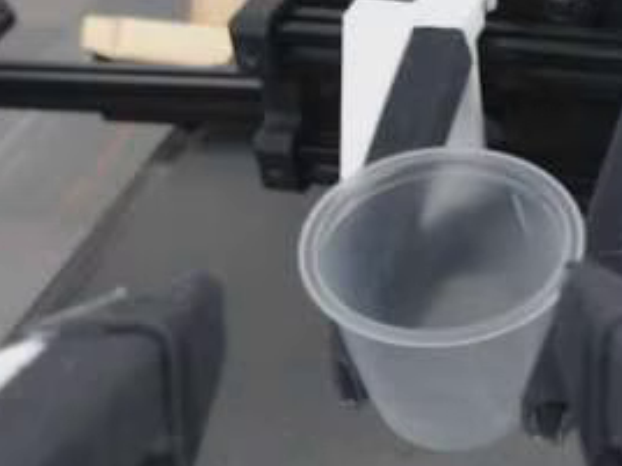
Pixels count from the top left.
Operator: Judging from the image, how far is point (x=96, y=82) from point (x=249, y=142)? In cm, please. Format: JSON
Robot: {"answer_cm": 9.7}
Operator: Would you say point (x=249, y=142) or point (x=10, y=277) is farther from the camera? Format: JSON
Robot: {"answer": "point (x=10, y=277)"}
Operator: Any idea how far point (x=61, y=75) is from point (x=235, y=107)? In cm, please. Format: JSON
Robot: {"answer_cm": 10.3}
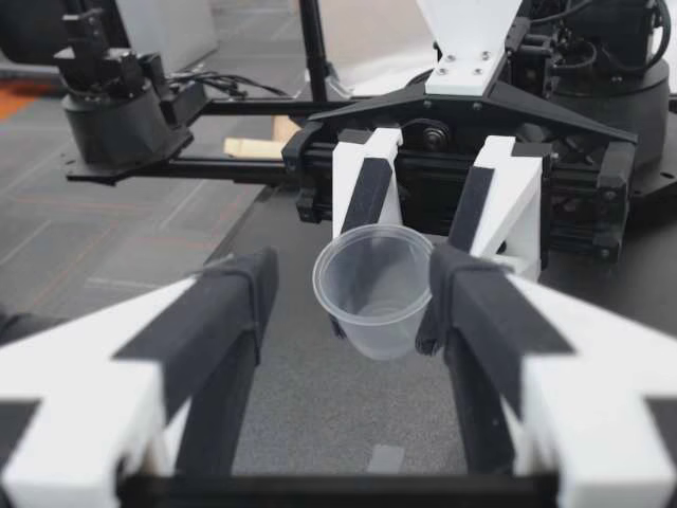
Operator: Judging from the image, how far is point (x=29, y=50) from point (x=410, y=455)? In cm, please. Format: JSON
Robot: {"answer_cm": 345.6}
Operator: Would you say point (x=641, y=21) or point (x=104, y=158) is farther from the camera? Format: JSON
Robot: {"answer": "point (x=104, y=158)"}
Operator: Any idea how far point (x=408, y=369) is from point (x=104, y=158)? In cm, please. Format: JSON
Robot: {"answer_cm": 48.5}
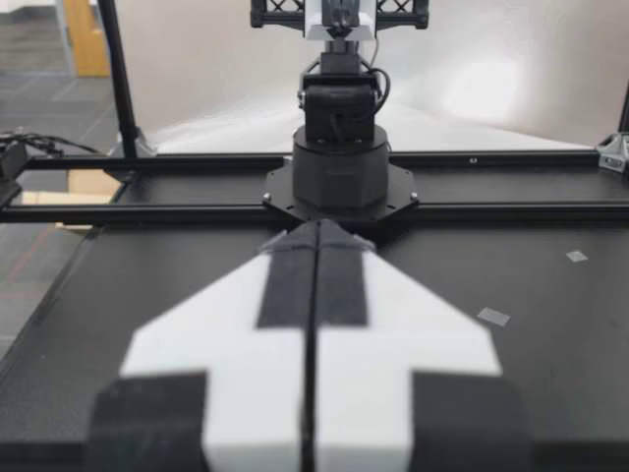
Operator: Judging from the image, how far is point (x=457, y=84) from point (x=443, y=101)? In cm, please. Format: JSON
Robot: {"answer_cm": 3.7}
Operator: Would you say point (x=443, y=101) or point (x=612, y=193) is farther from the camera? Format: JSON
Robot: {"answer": "point (x=443, y=101)"}
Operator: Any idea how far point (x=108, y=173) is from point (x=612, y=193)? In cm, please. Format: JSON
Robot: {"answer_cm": 77.1}
